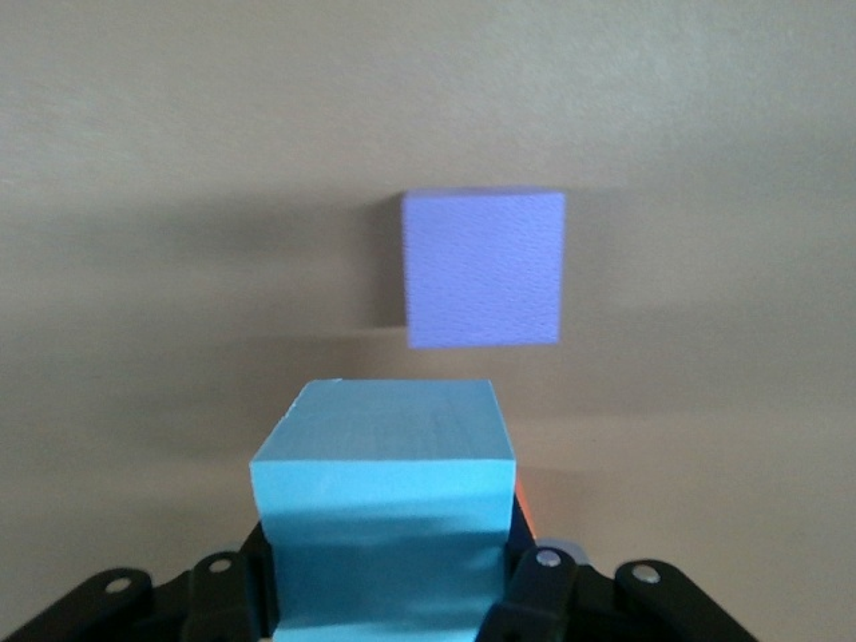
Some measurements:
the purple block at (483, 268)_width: 59 mm
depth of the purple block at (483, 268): 194 mm
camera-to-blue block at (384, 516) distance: 121 mm
